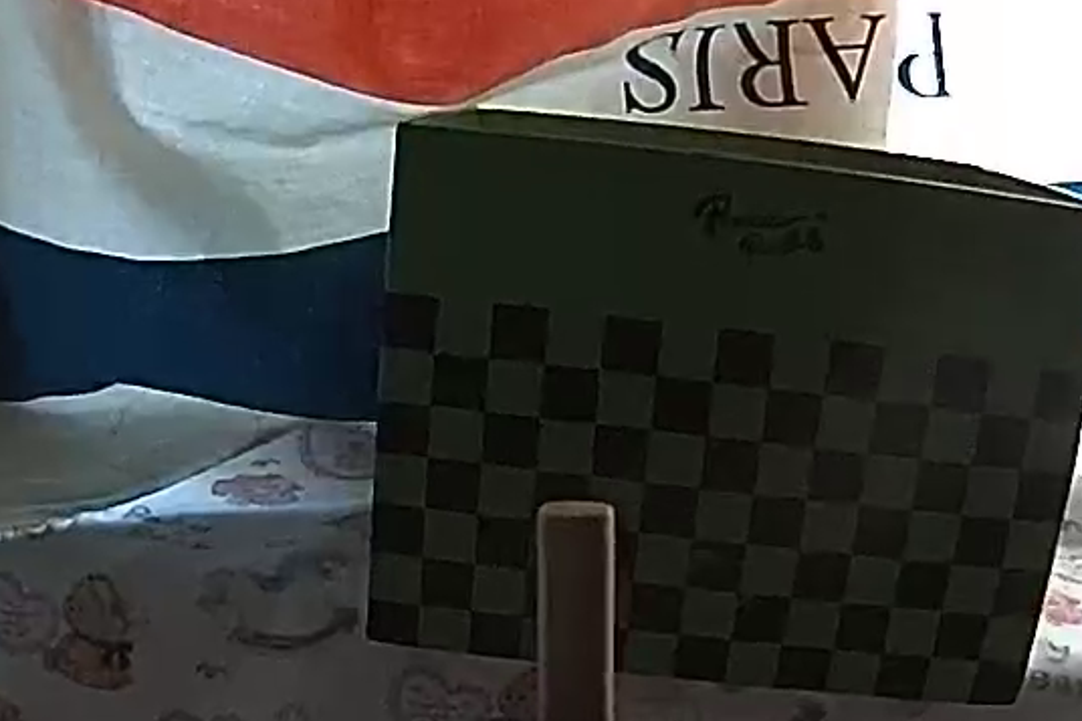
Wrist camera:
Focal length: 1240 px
Horizontal centring check: should the green checkered box at (743, 421) move left or right, with the camera held still?
Answer: Left.
The gripper's maximum opening is 20 inches. Is the green checkered box at (743, 421) narrow enough to go between the fingers?
Answer: Yes.
